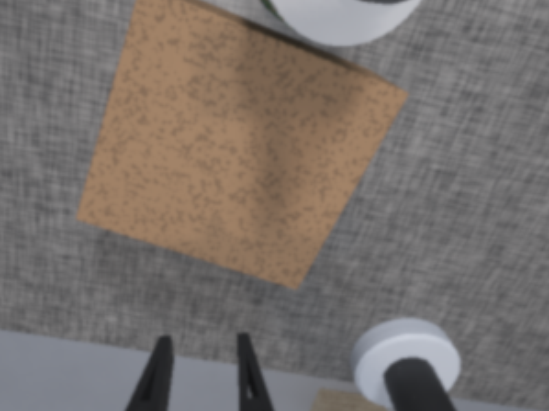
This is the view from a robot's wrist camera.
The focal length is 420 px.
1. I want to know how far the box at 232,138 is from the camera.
21.6 centimetres.
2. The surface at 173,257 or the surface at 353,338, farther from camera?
The surface at 353,338.
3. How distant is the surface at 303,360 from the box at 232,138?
25.9 centimetres.
